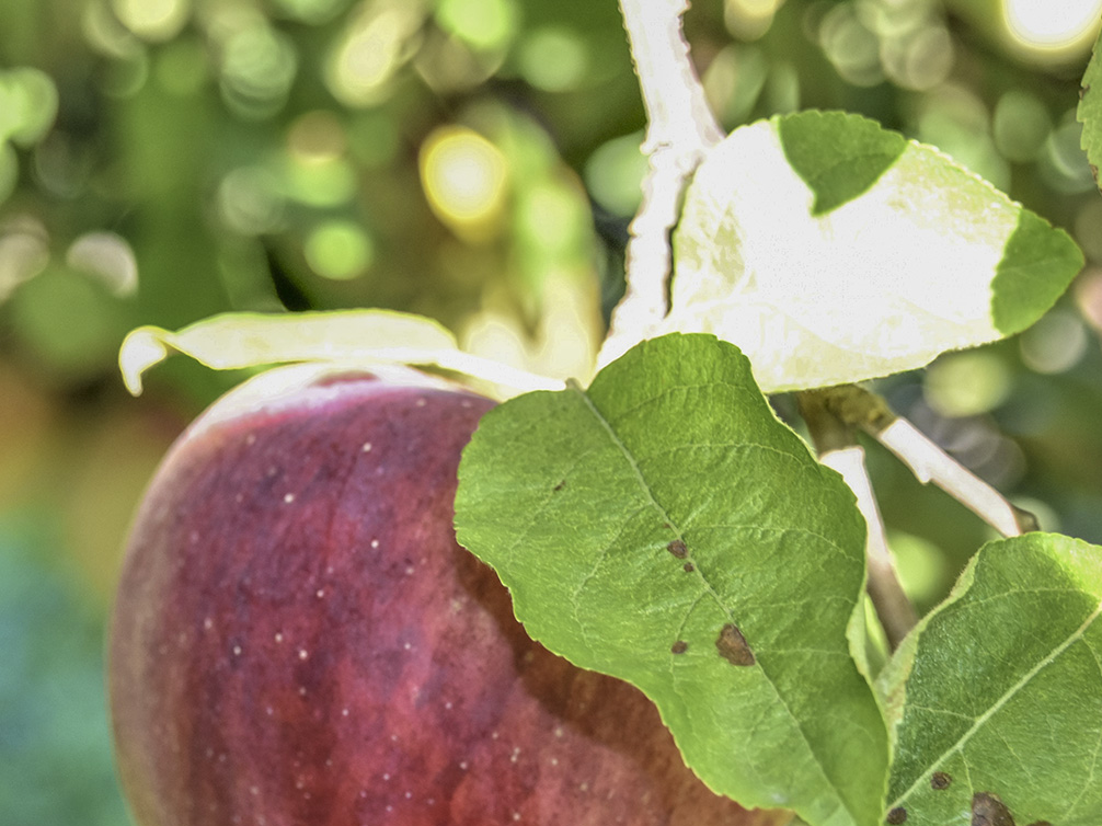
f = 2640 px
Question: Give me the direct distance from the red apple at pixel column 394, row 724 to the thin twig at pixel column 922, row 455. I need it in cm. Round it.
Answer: approx. 7 cm

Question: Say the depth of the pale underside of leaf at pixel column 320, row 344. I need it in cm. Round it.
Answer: approx. 30 cm

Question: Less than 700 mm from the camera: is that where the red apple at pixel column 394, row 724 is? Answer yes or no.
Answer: yes

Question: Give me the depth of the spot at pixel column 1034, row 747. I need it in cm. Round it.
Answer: approx. 25 cm

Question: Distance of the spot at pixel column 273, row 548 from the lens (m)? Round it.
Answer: approx. 0.32 m

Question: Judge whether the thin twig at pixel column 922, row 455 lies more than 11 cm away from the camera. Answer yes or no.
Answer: yes

